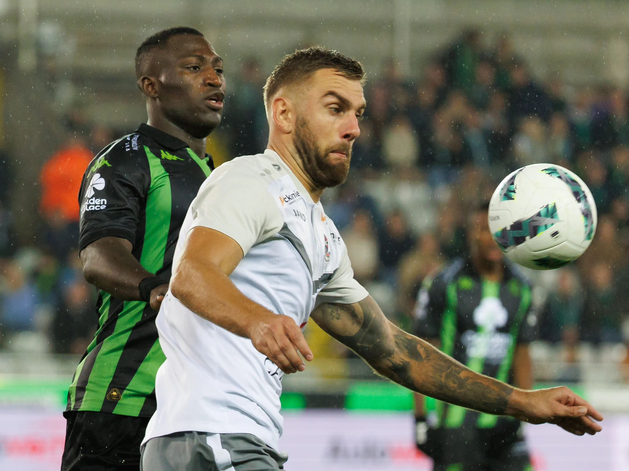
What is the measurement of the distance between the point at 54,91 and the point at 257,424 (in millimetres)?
18100

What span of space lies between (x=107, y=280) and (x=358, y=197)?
1441cm

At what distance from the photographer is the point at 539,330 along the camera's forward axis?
17768 mm

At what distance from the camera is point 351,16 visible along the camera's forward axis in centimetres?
2495

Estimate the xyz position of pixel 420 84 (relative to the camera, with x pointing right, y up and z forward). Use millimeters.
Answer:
(1394, 1996, 23039)

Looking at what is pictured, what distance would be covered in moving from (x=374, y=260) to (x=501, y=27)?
7.45 m

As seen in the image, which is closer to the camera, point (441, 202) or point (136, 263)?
point (136, 263)

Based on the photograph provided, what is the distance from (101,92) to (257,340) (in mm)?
19646

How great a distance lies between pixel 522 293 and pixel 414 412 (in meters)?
1.14

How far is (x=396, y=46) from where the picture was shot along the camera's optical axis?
24.7 metres

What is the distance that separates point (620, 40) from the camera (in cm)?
2599

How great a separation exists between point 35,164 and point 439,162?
4.93 metres

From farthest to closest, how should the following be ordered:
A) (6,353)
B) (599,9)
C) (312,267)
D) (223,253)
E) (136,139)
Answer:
1. (599,9)
2. (6,353)
3. (136,139)
4. (312,267)
5. (223,253)

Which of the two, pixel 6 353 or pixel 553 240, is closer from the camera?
pixel 553 240

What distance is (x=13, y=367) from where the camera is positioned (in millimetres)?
13881

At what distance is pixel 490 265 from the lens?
1147 centimetres

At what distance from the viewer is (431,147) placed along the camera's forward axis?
2168cm

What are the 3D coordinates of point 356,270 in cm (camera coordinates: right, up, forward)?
(44, -37, 1865)

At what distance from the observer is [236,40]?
79.4 feet

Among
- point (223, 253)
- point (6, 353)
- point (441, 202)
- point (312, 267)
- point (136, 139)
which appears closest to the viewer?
point (223, 253)

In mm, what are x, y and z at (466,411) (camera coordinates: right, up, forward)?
(938, -1090, 10799)

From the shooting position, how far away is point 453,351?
440 inches

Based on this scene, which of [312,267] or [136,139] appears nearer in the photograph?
[312,267]
